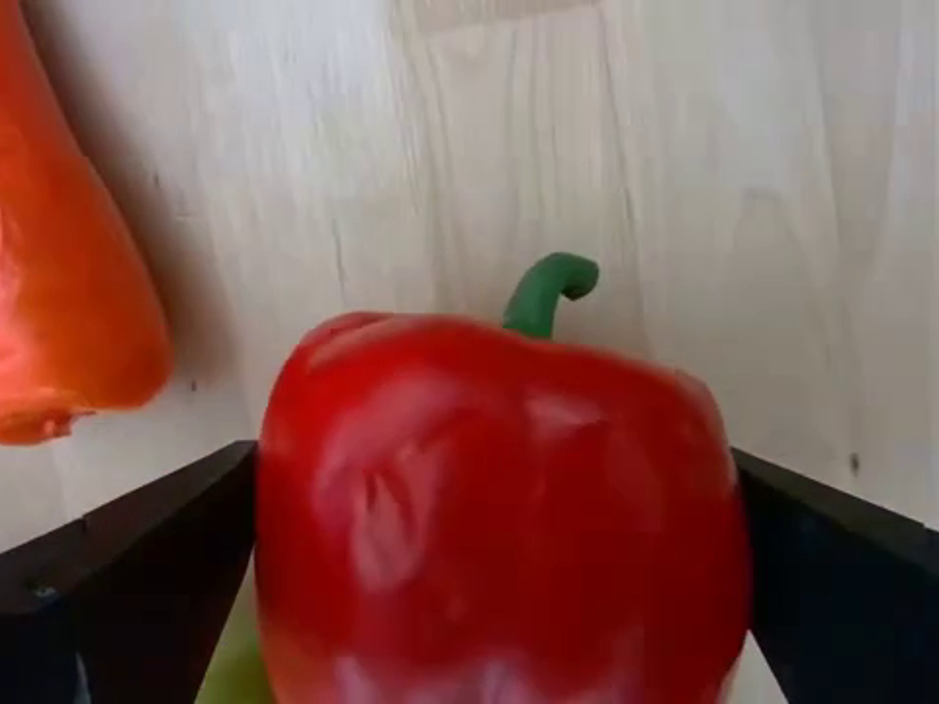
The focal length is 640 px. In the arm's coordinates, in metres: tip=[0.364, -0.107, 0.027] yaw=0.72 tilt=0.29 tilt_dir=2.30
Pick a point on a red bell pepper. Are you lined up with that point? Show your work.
Red bell pepper: at (501, 513)
Spot straight below the gripper: (488, 468)
Gap right in the picture ≈ -0.002 m
Gap up in the picture ≈ 0.004 m
Picture right, in the arm's axes = (cos(yaw), sin(yaw)) = (cos(0.72), sin(0.72)) = (0.752, 0.659)
Picture up, in the arm's axes = (-sin(yaw), cos(yaw)) = (-0.659, 0.752)
Move = gap right · picture right + gap up · picture up = -0.002 · (0.752, 0.659) + 0.004 · (-0.659, 0.752) = (-0.004, 0.002) m
Goal = tip + move = (0.364, -0.107) + (-0.004, 0.002) = (0.360, -0.105) m
Distance to move = √((-0.004)² + 0.002²) = 0.004 m
Lined up (within 0.02 m)? 0.004 < 0.02, so yes
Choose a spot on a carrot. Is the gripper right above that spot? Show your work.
Carrot: at (4, 225)
Spot straight below the gripper: (488, 468)
Gap right in the picture ≈ -0.084 m
Gap up in the picture ≈ 0.043 m
Picture right, in the arm's axes = (cos(yaw), sin(yaw)) = (cos(0.72), sin(0.72)) = (0.752, 0.659)
Picture up, in the arm's axes = (-sin(yaw), cos(yaw)) = (-0.659, 0.752)
Move = gap right · picture right + gap up · picture up = -0.084 · (0.752, 0.659) + 0.043 · (-0.659, 0.752) = (-0.092, -0.023) m
Goal = tip + move = (0.364, -0.107) + (-0.092, -0.023) = (0.272, -0.130) m
Distance to move = √((-0.092)² + (-0.023)²) = 0.095 m
Lined up (within 0.02 m)? 0.095 ≥ 0.02, so no
